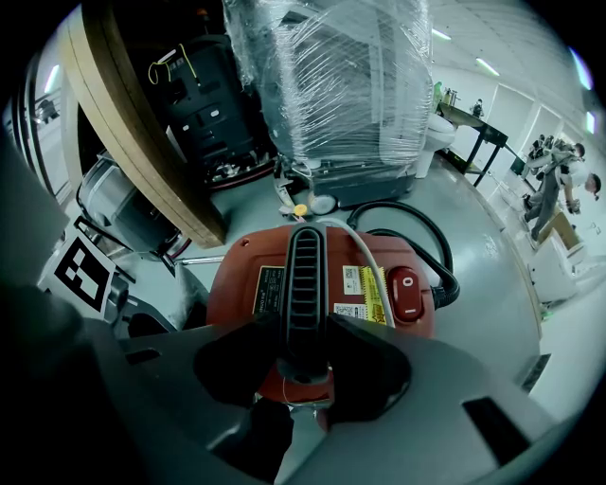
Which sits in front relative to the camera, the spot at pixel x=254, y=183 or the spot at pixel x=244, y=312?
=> the spot at pixel x=244, y=312
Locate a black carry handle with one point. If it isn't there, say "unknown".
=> x=304, y=266
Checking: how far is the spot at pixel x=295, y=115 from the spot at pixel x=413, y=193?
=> ~80.7 cm
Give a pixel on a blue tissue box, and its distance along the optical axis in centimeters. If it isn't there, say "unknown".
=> unknown
